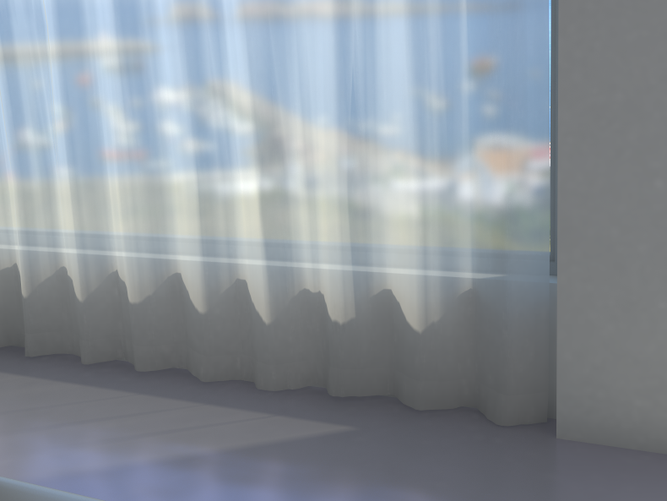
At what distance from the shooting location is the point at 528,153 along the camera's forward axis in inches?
95.4

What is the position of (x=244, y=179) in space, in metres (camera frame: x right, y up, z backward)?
(-0.35, 0.28, -2.95)

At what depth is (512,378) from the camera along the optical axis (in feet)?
8.45

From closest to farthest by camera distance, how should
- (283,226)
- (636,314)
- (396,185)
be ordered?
(636,314) < (396,185) < (283,226)

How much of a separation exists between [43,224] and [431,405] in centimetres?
196

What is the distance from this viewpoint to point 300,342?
9.86 feet

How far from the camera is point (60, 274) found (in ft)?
11.6

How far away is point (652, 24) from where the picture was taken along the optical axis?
2126mm

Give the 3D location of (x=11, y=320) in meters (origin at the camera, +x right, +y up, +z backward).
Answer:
(-1.57, -0.34, -3.73)

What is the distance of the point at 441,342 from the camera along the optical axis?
271 cm

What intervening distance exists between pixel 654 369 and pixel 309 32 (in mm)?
1648

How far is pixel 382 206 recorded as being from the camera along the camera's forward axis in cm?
275

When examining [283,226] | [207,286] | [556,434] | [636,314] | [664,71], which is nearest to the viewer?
[664,71]

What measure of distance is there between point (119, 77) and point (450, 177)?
4.72 feet

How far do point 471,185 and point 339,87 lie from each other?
58 centimetres

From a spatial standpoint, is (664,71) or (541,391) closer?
(664,71)

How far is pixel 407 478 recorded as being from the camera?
91.5 inches

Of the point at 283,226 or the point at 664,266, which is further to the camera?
the point at 283,226

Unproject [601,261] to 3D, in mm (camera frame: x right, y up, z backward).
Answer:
(846, -35, -2331)

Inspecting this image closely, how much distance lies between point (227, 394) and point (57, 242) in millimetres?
1131

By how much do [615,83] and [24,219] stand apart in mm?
2608

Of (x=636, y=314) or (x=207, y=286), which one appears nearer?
(x=636, y=314)

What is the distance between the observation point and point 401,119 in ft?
8.51
